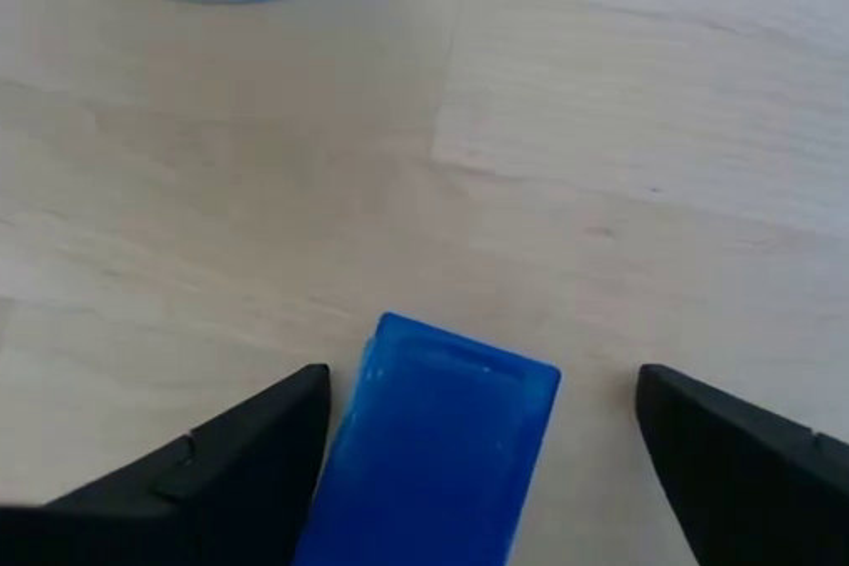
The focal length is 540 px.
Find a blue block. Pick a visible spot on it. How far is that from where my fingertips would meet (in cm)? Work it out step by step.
Where the fingertips would meet: at (492, 389), depth ≈ 10.9 cm
Blue block: at (429, 459), depth ≈ 8.7 cm
Ahead = object depth − fingertip depth = 8.7 − 10.9 = -2.2 cm
Right of the fingertips ≈ -1.2 cm
Down from the fingertips ≈ 0.8 cm
Straight-line distance = √(ahead² + right² + down²) = √((-2.2)² + (-1.2)² + 0.8²) = 2.6 cm
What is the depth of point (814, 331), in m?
0.111
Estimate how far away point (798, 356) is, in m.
0.110
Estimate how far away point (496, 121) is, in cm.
11.4
